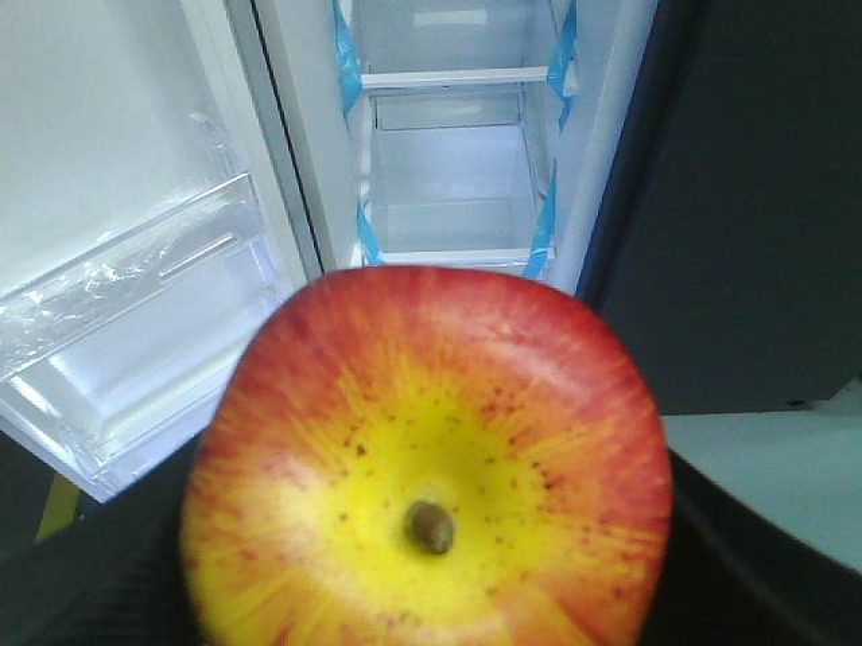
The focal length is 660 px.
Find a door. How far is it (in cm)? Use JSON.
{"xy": [109, 135], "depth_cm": 55.1}
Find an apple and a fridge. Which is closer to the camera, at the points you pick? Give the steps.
Apple: pixel (428, 431), depth ≈ 8.7 cm
Fridge: pixel (458, 176), depth ≈ 131.0 cm
Depths: 8.7 < 131.0
Answer: apple
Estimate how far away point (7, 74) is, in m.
0.472
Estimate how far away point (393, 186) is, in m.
1.317
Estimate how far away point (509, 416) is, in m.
0.087
